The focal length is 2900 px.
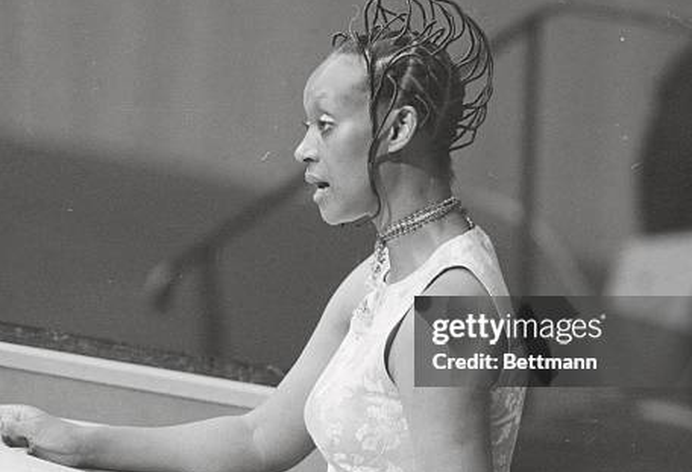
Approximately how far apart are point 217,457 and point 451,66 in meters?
0.97

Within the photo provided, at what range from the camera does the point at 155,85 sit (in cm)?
652

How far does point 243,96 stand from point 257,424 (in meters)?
0.80

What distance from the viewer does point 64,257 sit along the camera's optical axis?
21.4 feet

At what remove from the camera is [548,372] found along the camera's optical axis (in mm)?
6319

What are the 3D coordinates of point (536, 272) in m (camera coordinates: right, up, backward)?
(0.42, -0.08, -6.37)

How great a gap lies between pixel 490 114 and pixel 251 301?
28.3 inches

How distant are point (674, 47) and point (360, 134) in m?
0.83

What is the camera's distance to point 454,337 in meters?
5.92

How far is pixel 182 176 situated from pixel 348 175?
49 cm

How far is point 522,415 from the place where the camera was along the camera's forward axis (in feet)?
20.6

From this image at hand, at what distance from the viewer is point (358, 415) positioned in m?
5.53

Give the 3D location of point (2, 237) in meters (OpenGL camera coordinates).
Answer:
(-0.77, 0.00, -6.54)

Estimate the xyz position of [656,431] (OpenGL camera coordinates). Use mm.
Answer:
(686, -433, -6422)

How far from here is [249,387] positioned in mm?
6440

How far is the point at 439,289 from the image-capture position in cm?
575

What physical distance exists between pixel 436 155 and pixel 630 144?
0.55m

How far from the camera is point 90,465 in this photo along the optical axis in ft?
19.5
